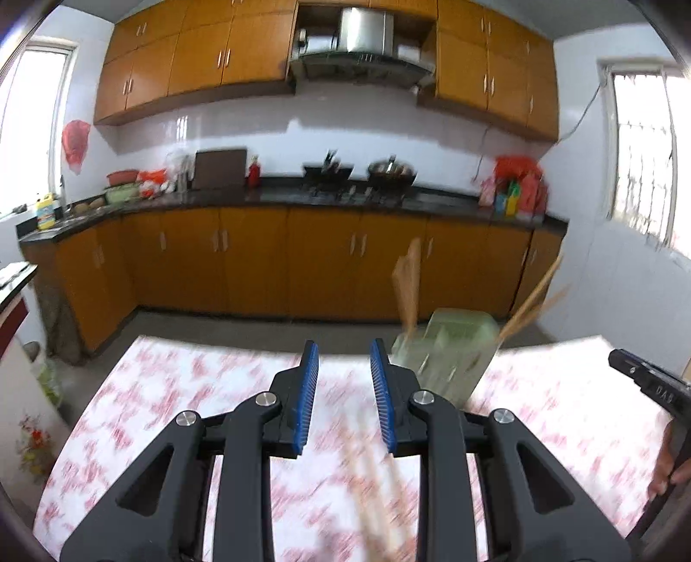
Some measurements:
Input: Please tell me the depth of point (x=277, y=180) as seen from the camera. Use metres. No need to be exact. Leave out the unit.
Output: 1.75
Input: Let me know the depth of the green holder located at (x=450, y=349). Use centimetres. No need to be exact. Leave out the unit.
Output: 28
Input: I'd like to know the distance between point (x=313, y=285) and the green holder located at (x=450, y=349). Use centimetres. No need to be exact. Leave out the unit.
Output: 125
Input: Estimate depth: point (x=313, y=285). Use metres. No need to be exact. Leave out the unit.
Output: 1.50
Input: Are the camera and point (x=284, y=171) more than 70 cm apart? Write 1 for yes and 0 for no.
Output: 1
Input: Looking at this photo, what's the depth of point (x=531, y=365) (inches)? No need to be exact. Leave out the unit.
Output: 18
